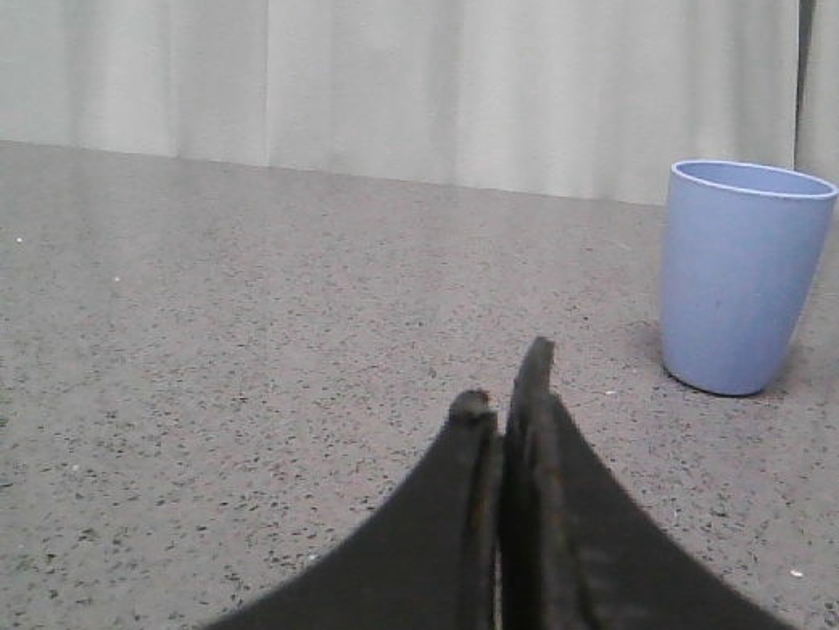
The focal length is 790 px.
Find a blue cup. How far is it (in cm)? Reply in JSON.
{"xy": [746, 224], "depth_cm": 35.3}
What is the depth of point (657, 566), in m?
0.074
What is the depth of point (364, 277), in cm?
50.5
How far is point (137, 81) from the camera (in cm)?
74.8
